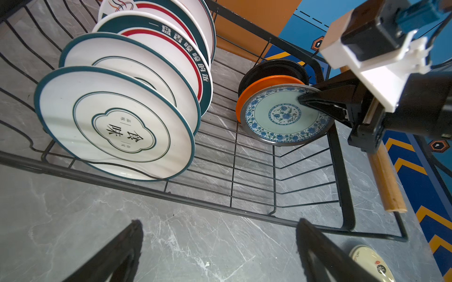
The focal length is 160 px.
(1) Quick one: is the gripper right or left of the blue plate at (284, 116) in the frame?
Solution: left
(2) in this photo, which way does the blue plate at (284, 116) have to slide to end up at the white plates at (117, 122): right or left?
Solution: left
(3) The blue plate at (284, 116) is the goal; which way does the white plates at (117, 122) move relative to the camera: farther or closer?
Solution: farther
